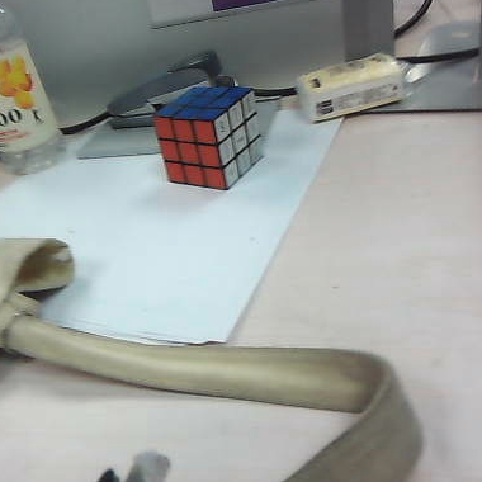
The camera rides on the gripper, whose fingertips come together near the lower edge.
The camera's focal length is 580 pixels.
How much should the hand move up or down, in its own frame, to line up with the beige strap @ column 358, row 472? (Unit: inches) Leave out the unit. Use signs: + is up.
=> -3.7
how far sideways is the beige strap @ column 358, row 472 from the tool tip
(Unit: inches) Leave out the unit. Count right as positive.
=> +2.9
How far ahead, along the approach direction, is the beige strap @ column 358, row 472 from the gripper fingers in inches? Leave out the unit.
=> 3.0
